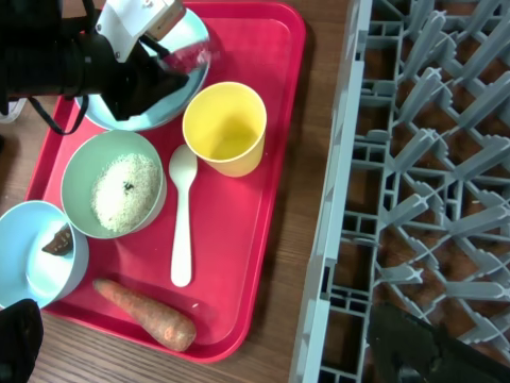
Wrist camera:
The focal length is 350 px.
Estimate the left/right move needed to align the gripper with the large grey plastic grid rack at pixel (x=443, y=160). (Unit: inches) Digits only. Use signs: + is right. +8.7
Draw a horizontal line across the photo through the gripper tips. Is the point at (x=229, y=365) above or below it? below
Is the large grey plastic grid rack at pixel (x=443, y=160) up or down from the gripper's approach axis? down
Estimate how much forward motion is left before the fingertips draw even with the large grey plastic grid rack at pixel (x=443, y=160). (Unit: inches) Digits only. 9.2
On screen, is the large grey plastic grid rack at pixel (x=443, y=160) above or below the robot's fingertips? above
